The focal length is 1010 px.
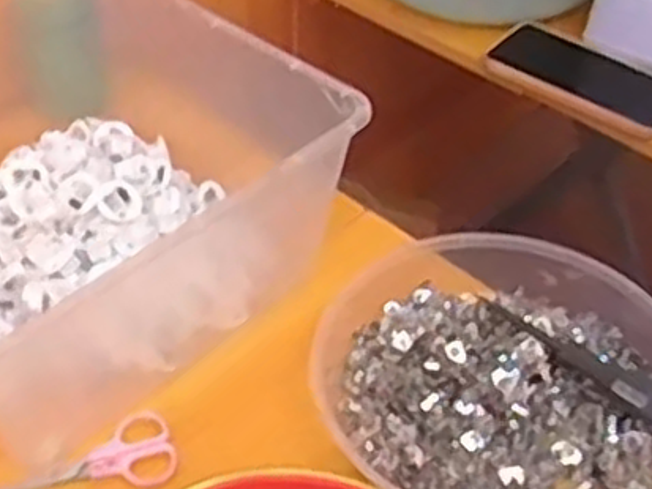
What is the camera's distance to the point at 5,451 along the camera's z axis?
58.3 centimetres

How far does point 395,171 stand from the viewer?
127.2 centimetres

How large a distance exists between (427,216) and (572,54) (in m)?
0.284

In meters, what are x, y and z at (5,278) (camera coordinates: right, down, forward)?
(-0.212, 0.022, 0.655)

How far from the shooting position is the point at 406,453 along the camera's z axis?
0.593 m

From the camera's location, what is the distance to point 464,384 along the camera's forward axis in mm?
623

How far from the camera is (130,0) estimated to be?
28.94 inches

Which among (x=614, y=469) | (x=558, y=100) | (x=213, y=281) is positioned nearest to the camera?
(x=614, y=469)

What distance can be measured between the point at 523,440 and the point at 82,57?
0.466m

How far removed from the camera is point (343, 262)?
76.5 centimetres

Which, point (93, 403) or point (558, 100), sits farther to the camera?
point (558, 100)

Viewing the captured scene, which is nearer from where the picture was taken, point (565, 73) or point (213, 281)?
point (213, 281)

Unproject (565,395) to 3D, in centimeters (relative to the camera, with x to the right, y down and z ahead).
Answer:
(14.6, 9.2, 63.5)

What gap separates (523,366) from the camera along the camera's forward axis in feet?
2.081

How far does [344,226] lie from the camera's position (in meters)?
0.757

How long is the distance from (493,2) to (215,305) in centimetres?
40.7

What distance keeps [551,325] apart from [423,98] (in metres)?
0.578

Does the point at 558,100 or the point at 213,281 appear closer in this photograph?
the point at 213,281

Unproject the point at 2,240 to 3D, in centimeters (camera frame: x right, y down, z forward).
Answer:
(-22.0, -0.3, 67.4)

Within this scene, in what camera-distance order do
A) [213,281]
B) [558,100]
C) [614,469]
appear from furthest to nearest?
[558,100]
[213,281]
[614,469]

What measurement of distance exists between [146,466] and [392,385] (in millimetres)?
155

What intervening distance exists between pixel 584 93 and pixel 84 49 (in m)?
0.422

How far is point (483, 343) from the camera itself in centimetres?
63.9
